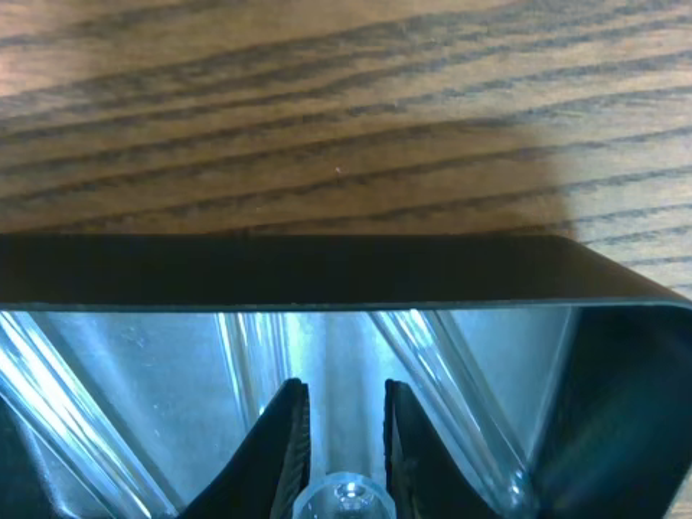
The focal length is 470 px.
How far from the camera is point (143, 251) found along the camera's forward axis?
0.104 metres

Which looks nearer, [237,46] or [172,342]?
[237,46]

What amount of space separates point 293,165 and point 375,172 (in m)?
0.019

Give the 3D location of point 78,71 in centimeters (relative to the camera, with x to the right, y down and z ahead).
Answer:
(-5.7, -4.0, 10.0)

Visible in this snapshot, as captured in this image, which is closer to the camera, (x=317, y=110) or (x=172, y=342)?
(x=317, y=110)

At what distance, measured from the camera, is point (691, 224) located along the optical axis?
0.121 m

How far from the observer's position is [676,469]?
10.0cm

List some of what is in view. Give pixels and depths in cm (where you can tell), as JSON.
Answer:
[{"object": "clear test tube", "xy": [345, 499]}, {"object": "black plastic tray", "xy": [322, 270], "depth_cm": 9.2}]

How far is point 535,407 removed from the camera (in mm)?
145

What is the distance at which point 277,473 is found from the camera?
0.071 meters

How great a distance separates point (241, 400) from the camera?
0.464 ft

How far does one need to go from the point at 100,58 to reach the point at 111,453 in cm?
11.8

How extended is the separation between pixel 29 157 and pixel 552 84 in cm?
12.0

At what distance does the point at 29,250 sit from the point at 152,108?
0.042 m

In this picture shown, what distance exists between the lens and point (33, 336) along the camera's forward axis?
0.127 m

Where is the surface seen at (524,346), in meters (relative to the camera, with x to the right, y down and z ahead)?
(0.051, 0.025, 0.135)

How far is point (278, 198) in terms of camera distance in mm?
114
